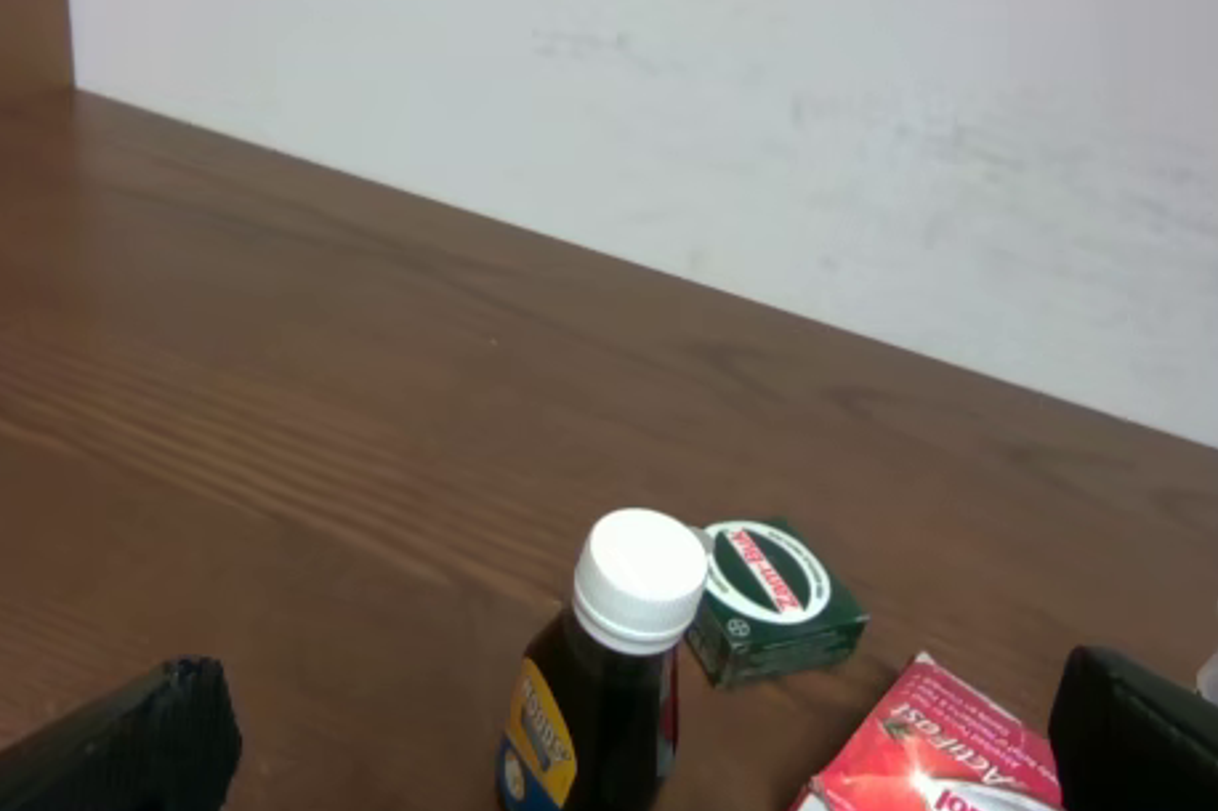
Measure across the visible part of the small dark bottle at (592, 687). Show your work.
Real size ~ 4.1 cm
Edge pixels: (521, 669), (676, 708)
Size in the image = sqrt((676 - 521)**2 + (708 - 669)**2) = 160 px
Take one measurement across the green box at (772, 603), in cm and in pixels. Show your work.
Real size ~ 6.0 cm
Edge pixels: (756, 523), (787, 672)
Size in the image = sqrt((787 - 756)**2 + (672 - 523)**2) = 152 px
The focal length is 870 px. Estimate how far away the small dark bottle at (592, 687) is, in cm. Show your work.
Distance = focal length * real size / size in the image = 870 * 4.1 / 160 = 22.3 cm
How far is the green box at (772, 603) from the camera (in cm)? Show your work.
Distance = focal length * real size / size in the image = 870 * 6.0 / 152 = 34.3 cm
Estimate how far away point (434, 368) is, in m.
0.452
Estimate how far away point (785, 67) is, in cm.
53.8
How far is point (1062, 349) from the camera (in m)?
0.582
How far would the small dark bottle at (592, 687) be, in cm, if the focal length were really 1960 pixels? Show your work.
Distance = focal length * real size / size in the image = 1960 * 4.1 / 160 = 50.2 cm
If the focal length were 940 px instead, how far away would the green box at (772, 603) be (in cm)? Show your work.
Distance = focal length * real size / size in the image = 940 * 6.0 / 152 = 37.1 cm
